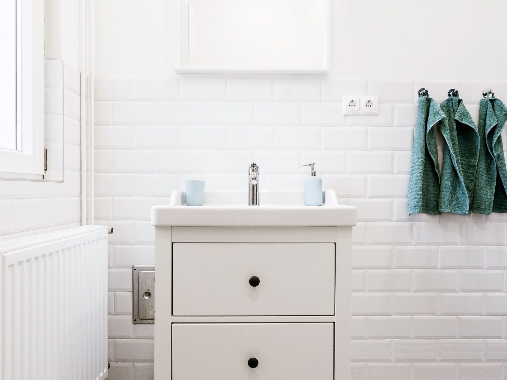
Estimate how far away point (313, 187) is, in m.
1.312
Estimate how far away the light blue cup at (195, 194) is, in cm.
129.9
